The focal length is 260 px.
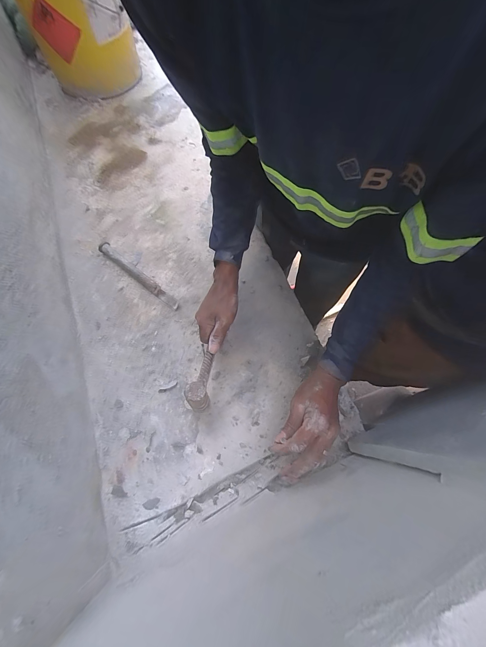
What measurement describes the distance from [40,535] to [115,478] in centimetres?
15.1

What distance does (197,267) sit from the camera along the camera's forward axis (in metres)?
0.619

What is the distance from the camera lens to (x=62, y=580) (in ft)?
0.933

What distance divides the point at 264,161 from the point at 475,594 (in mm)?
419

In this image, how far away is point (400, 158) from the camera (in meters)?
0.230

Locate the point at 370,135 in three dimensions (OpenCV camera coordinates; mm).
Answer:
(109, -160, 222)

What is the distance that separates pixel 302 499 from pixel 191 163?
2.665 feet

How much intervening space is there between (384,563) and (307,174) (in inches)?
14.25

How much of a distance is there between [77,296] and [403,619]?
64.1 centimetres

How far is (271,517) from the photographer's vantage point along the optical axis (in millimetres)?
343

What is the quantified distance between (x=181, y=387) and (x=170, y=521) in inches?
8.27

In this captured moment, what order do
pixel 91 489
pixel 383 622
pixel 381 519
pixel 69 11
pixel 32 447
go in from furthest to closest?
1. pixel 69 11
2. pixel 91 489
3. pixel 32 447
4. pixel 381 519
5. pixel 383 622

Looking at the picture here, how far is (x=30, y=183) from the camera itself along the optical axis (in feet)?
1.868

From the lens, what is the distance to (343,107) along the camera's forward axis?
8.35 inches

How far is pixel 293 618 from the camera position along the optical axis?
6.45 inches

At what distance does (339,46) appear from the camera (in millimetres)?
179

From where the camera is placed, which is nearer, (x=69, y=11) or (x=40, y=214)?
(x=40, y=214)

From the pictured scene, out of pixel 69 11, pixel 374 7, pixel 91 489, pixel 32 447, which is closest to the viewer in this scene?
pixel 374 7

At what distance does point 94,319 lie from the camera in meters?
0.547

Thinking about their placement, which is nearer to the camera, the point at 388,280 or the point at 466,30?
the point at 466,30

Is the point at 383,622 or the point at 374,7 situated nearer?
the point at 383,622

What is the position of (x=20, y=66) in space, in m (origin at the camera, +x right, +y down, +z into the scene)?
(-0.637, -0.737, 0.746)

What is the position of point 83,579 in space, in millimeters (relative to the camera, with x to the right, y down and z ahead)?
(-192, 308, 314)
